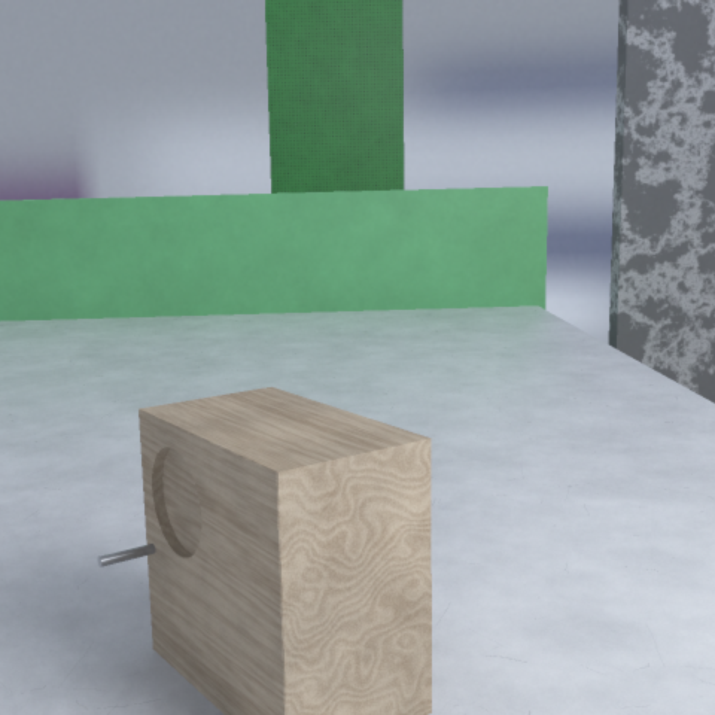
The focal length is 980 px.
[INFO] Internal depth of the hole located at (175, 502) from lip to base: 0.5 centimeters
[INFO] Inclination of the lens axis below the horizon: 11°
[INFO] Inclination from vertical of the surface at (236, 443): 89°
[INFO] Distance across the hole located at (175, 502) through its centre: 4.9 centimeters
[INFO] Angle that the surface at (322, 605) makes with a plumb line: 0°
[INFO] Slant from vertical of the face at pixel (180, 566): 0°
